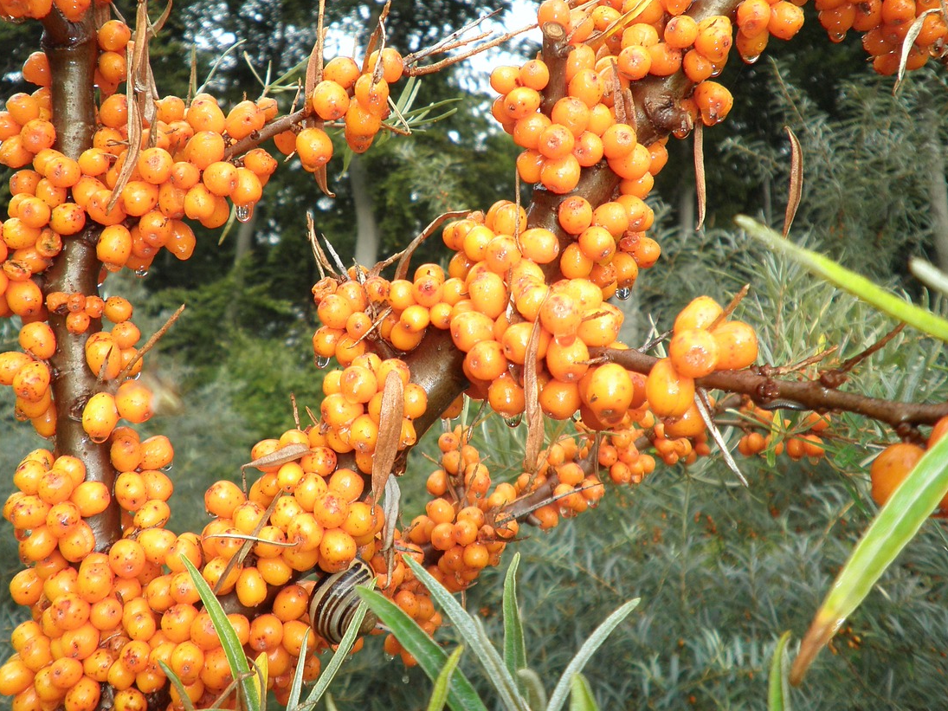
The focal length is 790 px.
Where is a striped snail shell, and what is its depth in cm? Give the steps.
Pixel: (341, 603)
Edges: (324, 638), (359, 559)
Apparent span = √((359 - 324)² + (638 - 559)²) = 86 px
Actual span ≈ 1.7 cm
Depth = focal length × actual span / apparent span = 790 × 1.7 / 86 = 15.6 cm
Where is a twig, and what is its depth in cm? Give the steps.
Pixel: (151, 343)
Edges: (118, 383), (185, 304)
Apparent span = √((185 - 118)² + (383 - 304)²) = 104 px
Actual span ≈ 2.3 cm
Depth = focal length × actual span / apparent span = 790 × 2.3 / 104 = 17.5 cm
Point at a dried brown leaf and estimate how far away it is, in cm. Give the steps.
Pixel: (532, 402)
Edges: (532, 470), (537, 318)
Apparent span = √((537 - 532)² + (470 - 318)²) = 152 px
Actual span ≈ 2.7 cm
Depth = focal length × actual span / apparent span = 790 × 2.7 / 152 = 14.0 cm
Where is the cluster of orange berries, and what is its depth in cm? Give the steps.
Pixel: (346, 106)
Edges: (299, 159), (396, 50)
Apparent span = √((396 - 299)² + (159 - 50)²) = 146 px
Actual span ≈ 3.1 cm
Depth = focal length × actual span / apparent span = 790 × 3.1 / 146 = 16.8 cm
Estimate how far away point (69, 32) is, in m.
0.180
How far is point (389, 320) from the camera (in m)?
0.173
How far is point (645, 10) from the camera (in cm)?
16.1
